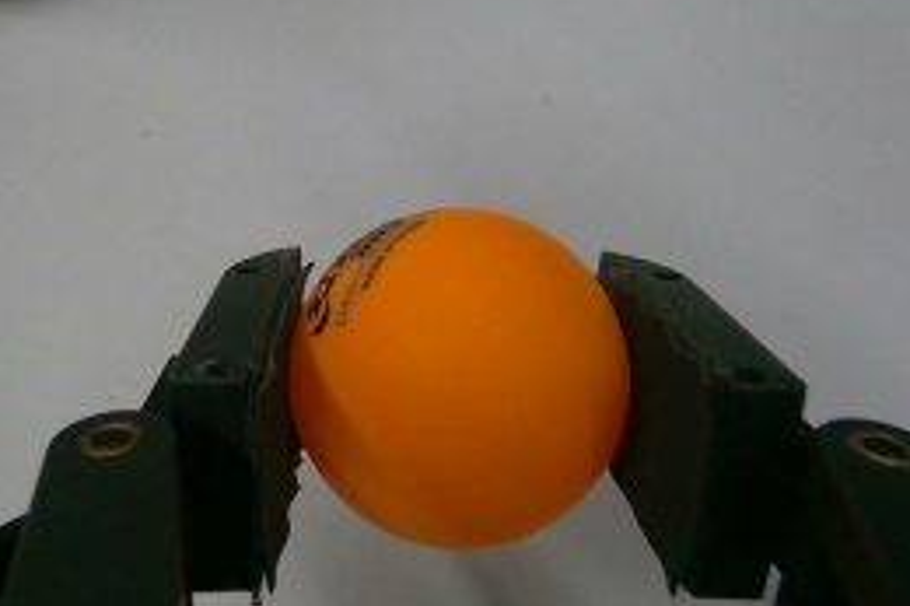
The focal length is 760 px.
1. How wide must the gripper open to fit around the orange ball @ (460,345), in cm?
~3.6 cm
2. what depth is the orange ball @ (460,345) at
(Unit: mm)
~75 mm
